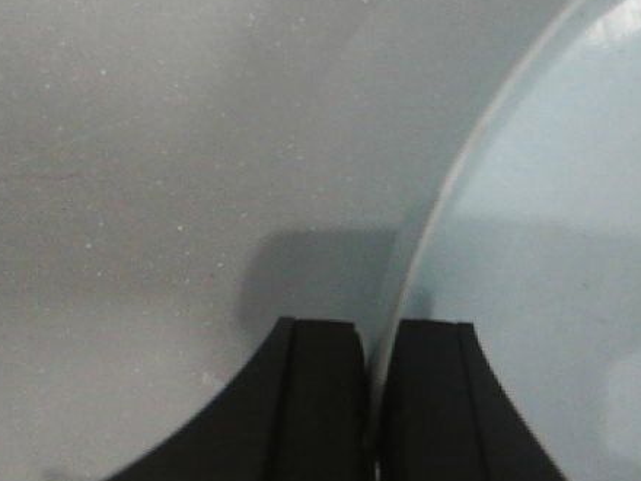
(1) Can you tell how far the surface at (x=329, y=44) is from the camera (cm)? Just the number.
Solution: 13.6
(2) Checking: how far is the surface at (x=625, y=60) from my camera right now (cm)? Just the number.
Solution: 12.8
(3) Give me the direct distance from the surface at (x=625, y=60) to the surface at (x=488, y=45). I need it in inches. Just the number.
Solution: 1.1
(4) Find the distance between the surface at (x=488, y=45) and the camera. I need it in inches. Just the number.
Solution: 5.6
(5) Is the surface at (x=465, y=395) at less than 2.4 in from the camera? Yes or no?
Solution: no
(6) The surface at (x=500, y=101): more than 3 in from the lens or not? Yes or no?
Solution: yes
